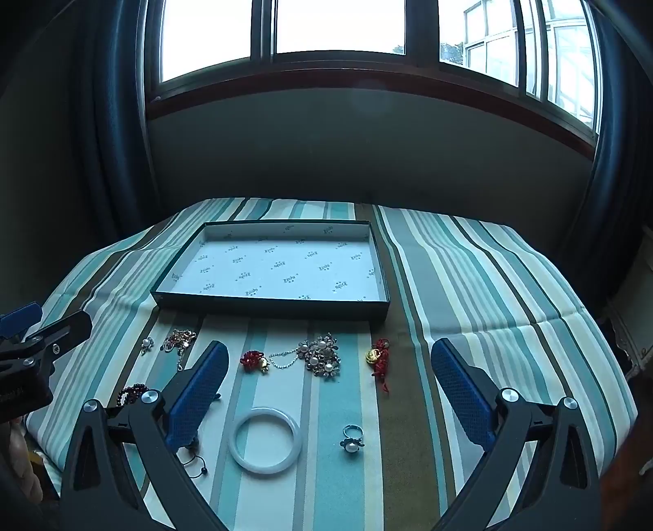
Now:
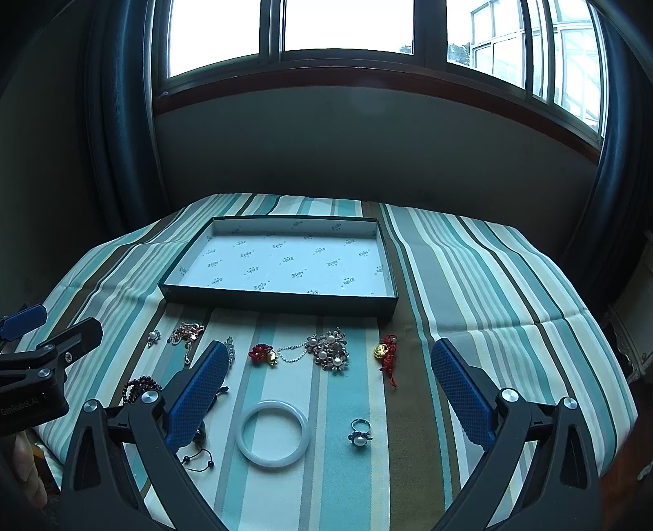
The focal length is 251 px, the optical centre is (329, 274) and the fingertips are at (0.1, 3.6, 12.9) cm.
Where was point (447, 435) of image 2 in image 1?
[441, 440]
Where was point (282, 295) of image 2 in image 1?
[273, 301]
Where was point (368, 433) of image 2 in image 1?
[360, 440]
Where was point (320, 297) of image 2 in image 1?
[312, 302]
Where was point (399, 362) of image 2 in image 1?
[392, 367]
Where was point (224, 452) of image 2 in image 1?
[217, 459]
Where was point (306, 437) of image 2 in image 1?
[298, 444]
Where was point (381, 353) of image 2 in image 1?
[373, 358]
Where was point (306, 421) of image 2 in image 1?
[298, 428]
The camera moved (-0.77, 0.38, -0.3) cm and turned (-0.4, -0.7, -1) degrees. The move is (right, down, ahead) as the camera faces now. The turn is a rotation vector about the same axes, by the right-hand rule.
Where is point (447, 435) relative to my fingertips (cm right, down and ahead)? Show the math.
In image 1: (441, 440)
Lens distortion: too large to triangulate
Depth ≈ 18.8 cm
Right of the camera ≈ 11.5 cm
Down from the camera ≈ 15.7 cm
From the fingertips = (right, down, depth) - fingertips = (11.5, 15.7, 18.8) - (0.1, 3.6, 12.9) = (11.4, 12.1, 5.9) cm
Between the fingers? no
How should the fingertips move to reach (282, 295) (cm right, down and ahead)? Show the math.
In image 1: (273, 301)
Lens distortion: small
Without the rotation = (273, 301) rotated by (0.4, 0.7, 1) degrees = (276, 298)
Parallax in x = 276 - 282 = -6 px, too small to triangulate
Depth ≈ 29.5 cm
Right of the camera = (x - centre x) * depth / focal length = (282 - 329) * 29.5 / 251 = -5.5 cm
Down from the camera = (y - centre y) * depth / focal length = (295 - 274) * 29.5 / 251 = 2.5 cm
From the fingertips = (right, down, depth) - fingertips = (-5.5, 2.5, 29.5) - (0.1, 3.6, 12.9) = (-5.6, -1.1, 16.6) cm
Between the fingers? no
